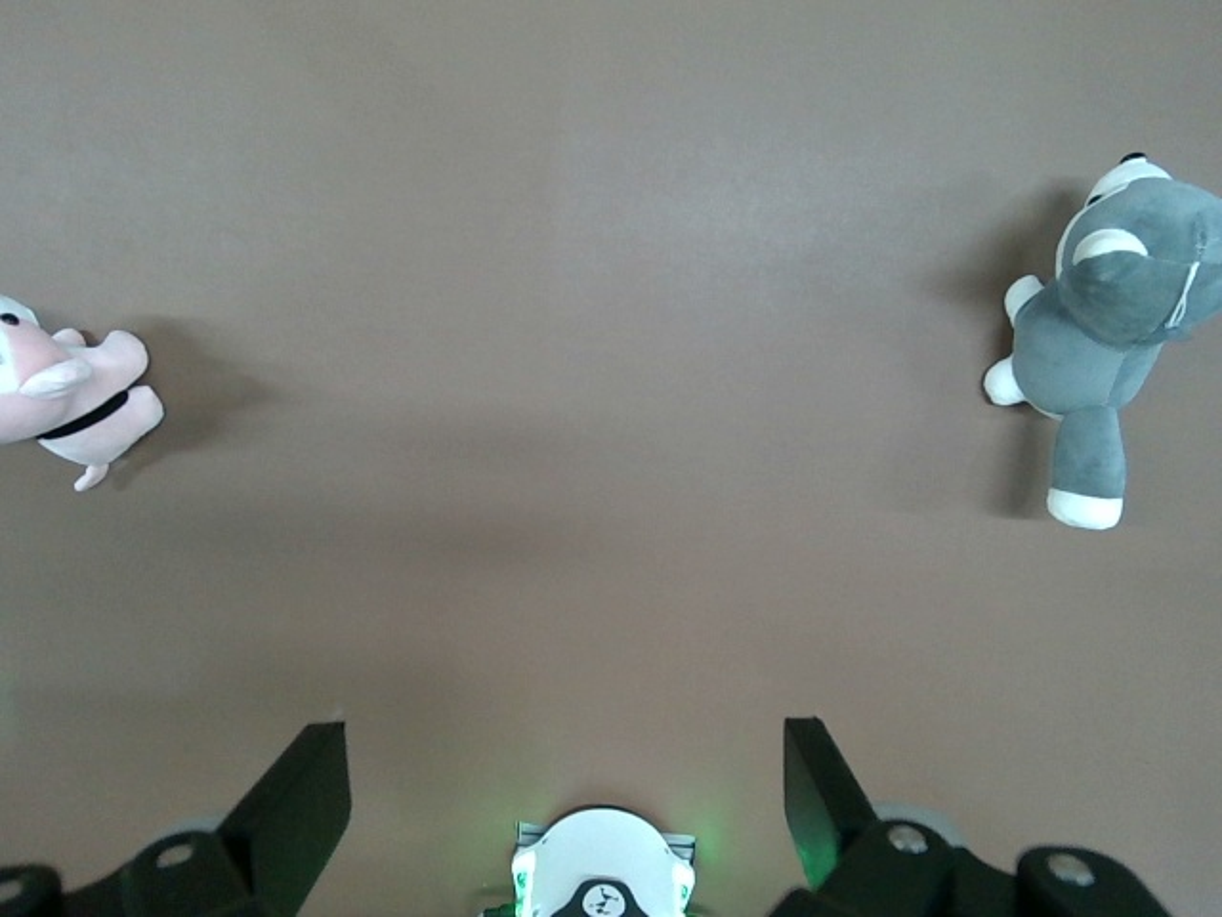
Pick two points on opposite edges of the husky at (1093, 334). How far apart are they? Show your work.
True span ≈ 12.5 cm
Endpoints: (1006, 292), (1154, 363)
Span in the image = √((1154 − 1006)² + (363 − 292)²) = 164 px
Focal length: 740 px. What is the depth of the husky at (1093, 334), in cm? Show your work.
Depth = focal length × true span ÷ span in the image = 740 × 12.5 ÷ 164 = 56.4 cm
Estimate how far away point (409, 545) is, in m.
0.697
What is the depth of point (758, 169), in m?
0.622
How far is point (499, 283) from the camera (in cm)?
64.5
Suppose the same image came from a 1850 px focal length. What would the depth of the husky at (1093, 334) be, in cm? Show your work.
Depth = focal length × true span ÷ span in the image = 1850 × 12.5 ÷ 164 = 141.0 cm
